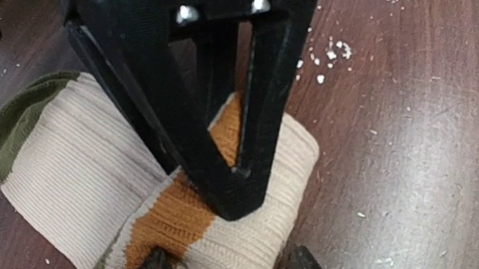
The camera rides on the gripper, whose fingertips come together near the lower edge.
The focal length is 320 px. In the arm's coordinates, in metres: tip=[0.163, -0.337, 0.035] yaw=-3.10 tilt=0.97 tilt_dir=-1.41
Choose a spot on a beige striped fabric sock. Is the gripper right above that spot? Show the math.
Beige striped fabric sock: at (72, 165)
Spot straight below the gripper: (228, 260)
Gap right in the picture ≈ -0.083 m
Gap up in the picture ≈ 0.043 m
Picture right, in the arm's axes = (cos(yaw), sin(yaw)) = (cos(-3.10), sin(-3.10)) = (-0.999, -0.042)
Picture up, in the arm's axes = (-sin(yaw), cos(yaw)) = (0.042, -0.999)
Move = gap right · picture right + gap up · picture up = -0.083 · (-0.999, -0.042) + 0.043 · (0.042, -0.999) = (0.085, -0.039) m
Target = tip + move = (0.163, -0.337) + (0.085, -0.039) = (0.248, -0.376) m
Distance to move = √(0.085² + (-0.039)²) = 0.094 m
Lined up (within 0.02 m)? 0.094 ≥ 0.02, so no
